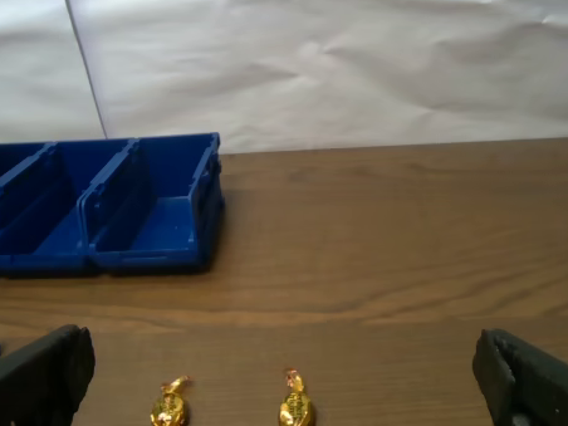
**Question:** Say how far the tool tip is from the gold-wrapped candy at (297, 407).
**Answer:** 177 mm from the fingertips.

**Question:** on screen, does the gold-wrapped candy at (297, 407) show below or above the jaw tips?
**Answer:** In the picture, the gold-wrapped candy at (297, 407) is below the jaw tips.

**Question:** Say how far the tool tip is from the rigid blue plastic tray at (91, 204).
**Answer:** 313 mm from the fingertips.

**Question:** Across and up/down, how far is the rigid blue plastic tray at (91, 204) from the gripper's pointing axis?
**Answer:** Move 177 mm to the left and 97 mm down.

